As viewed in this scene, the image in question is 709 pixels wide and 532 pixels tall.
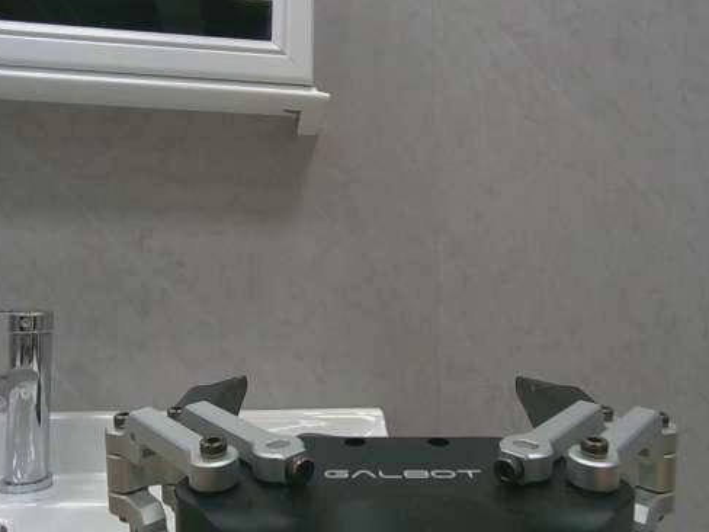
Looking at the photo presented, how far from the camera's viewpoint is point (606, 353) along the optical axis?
0.785 m

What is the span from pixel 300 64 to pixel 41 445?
0.500m

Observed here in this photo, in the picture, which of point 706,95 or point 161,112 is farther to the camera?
point 706,95

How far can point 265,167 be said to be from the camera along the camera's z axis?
0.736 meters

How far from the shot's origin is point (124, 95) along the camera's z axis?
621 mm

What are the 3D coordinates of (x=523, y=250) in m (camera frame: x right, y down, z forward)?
(0.233, -0.021, 0.782)

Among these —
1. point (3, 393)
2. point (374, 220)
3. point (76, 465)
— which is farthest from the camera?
point (374, 220)

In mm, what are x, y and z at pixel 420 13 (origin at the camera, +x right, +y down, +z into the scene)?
(93, -355, 790)

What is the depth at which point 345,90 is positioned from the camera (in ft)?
2.503

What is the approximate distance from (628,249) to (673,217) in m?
0.089

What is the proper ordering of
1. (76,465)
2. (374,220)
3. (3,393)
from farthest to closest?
(374,220) > (76,465) > (3,393)

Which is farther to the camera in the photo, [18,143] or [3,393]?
[18,143]

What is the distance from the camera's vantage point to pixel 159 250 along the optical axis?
0.707 meters

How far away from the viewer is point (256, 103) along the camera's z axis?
642 millimetres

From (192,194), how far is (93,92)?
164 millimetres

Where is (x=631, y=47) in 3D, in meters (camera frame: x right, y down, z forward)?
(0.413, -0.326, 0.834)

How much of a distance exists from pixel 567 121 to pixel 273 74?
432 mm

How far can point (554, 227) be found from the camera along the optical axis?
2.595 feet

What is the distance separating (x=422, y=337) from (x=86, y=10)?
558 millimetres

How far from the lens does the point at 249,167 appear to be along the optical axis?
0.733m

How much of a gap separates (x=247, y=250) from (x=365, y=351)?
0.651 ft

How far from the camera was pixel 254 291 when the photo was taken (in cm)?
72.1
